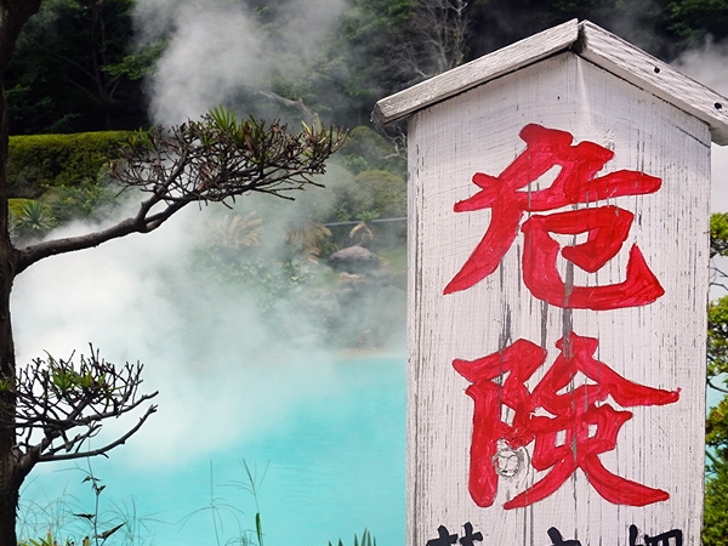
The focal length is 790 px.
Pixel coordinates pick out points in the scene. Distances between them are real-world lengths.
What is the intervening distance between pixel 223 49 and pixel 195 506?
921 cm

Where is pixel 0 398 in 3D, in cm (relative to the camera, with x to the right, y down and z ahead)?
(-105, 36, 217)

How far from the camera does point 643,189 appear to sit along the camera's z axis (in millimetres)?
1364

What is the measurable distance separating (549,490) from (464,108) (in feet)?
2.14

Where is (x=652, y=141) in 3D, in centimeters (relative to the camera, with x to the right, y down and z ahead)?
(47, -21, 137)

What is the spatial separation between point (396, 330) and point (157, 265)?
3.17 metres

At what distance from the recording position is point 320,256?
35.0ft

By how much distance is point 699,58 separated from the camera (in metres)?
13.5

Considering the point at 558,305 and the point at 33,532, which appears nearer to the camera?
the point at 558,305

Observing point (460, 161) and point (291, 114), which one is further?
point (291, 114)

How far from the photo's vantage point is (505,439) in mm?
1316

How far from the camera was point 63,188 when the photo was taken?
10.9 meters

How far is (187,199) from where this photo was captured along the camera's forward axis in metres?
2.40

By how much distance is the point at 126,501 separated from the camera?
5669 millimetres

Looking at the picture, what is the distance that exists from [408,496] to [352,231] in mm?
9901

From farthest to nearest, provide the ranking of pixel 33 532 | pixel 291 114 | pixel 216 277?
pixel 291 114 > pixel 216 277 > pixel 33 532

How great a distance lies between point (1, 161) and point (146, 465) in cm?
447

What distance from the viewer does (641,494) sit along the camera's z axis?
4.46 ft

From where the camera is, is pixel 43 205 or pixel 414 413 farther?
pixel 43 205

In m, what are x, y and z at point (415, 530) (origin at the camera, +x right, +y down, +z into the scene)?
(0.08, 0.43, 1.30)

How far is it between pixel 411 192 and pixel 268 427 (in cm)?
624

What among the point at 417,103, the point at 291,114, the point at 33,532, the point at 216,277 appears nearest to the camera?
the point at 417,103

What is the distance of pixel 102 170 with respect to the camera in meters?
10.8
